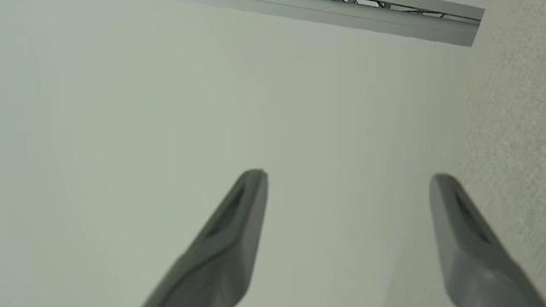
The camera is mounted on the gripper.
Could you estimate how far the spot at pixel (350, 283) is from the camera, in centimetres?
99.1 centimetres

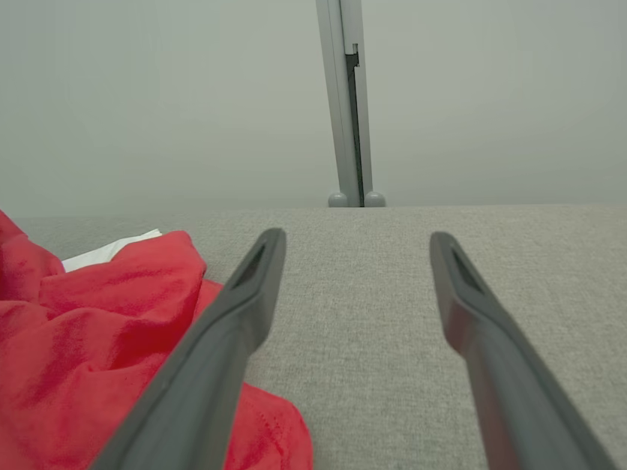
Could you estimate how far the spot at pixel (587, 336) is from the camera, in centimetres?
19.9 centimetres

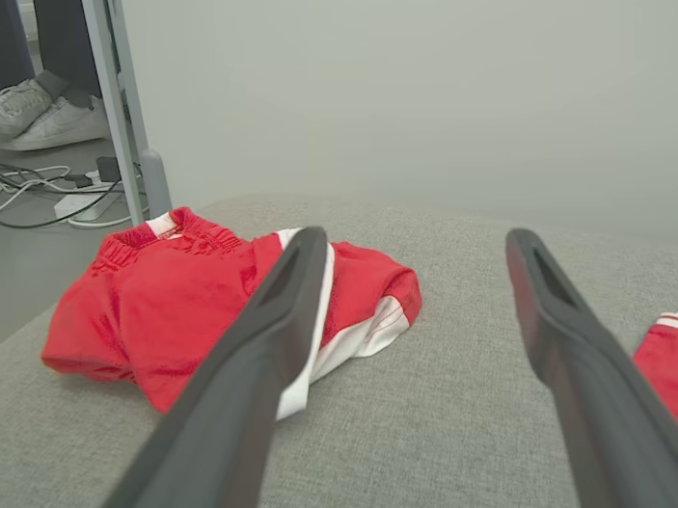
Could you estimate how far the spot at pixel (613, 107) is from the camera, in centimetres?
56.6 centimetres

